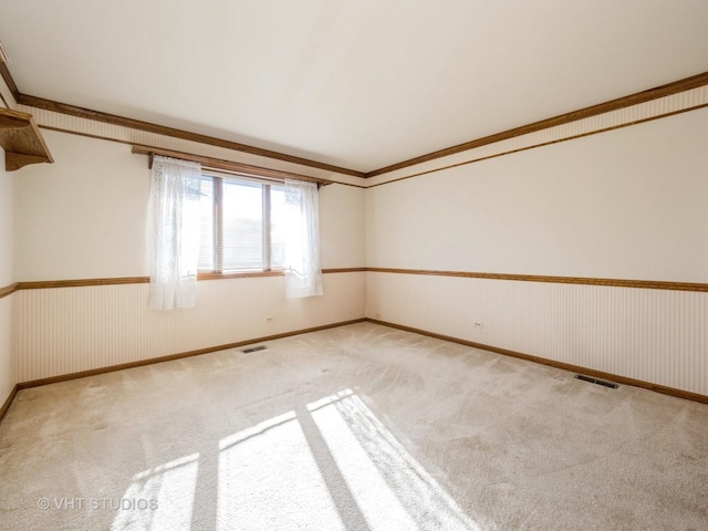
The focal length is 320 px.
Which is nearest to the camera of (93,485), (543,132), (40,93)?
(93,485)

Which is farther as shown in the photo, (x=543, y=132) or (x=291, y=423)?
(x=543, y=132)

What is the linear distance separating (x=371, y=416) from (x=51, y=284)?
3.10 m

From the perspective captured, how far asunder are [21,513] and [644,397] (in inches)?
161

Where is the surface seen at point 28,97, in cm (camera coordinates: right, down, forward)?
(-283, -145, 281)

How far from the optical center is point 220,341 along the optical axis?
4.00m

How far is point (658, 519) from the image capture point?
57.1 inches

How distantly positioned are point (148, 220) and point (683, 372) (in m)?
5.15

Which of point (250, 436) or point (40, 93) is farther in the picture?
point (40, 93)

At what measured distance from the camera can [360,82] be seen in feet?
8.64

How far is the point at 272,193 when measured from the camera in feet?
14.8

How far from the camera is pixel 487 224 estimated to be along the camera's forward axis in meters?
3.96

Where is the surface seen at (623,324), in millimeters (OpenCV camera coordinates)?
(2476, 544, 2977)

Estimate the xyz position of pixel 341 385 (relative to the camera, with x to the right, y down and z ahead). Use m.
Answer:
(-0.12, 1.09, 2.94)

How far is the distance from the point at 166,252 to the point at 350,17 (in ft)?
9.38

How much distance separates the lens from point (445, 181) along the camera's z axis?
14.5 ft

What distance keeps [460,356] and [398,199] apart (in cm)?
252

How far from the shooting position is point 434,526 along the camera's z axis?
1.42 metres

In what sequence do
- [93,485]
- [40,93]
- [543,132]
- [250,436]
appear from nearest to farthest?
[93,485] → [250,436] → [40,93] → [543,132]

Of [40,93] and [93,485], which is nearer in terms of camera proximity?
[93,485]

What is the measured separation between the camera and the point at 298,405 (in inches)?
101

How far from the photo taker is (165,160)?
3465mm

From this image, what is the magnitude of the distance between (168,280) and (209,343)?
3.01 ft
